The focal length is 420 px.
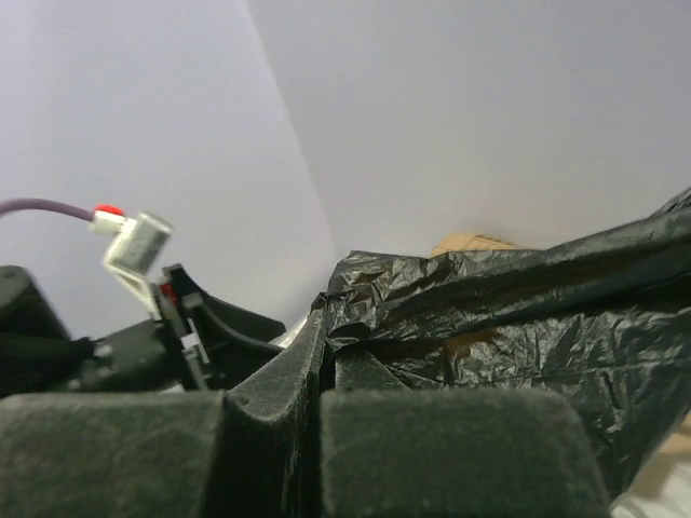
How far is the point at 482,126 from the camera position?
66.1cm

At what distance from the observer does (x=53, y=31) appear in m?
0.586

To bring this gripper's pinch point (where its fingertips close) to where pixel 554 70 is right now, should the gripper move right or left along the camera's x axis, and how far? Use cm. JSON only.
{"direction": "right", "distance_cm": 27.4}

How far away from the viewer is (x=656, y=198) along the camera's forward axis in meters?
0.558

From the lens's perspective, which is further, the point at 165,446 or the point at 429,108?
the point at 429,108

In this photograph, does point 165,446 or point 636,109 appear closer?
point 165,446

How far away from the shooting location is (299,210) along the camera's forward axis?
3.287ft

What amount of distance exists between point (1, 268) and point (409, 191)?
27.00 inches

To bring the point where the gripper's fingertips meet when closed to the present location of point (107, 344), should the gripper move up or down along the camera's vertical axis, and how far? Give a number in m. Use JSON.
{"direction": "down", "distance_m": 0.040}

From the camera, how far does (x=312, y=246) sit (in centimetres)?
106.0

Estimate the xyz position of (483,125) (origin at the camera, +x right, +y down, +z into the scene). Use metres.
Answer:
(0.210, -0.213, 0.659)

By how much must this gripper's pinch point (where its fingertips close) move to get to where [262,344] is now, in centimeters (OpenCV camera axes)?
(-5.8, 4.2, 16.5)

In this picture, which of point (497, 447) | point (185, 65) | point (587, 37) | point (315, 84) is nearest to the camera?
point (497, 447)

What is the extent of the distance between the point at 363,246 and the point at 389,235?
0.346ft

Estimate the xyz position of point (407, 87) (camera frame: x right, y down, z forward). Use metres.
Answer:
(0.098, -0.291, 0.703)

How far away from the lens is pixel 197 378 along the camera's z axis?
11.82 inches

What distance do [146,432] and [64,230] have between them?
75.1 cm

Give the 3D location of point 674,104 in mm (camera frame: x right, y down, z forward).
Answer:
(379, -184, 487)

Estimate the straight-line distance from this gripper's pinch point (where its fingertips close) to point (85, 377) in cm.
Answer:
23.0

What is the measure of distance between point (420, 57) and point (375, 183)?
29.1 cm

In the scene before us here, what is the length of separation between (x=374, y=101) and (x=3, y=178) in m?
0.582

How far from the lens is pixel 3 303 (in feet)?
0.791

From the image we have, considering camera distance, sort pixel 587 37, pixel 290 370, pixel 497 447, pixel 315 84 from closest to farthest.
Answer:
pixel 497 447
pixel 290 370
pixel 587 37
pixel 315 84

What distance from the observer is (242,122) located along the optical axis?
83.6cm

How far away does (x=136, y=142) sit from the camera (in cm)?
69.8

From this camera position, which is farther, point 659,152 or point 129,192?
point 129,192

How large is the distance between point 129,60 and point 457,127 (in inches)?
21.06
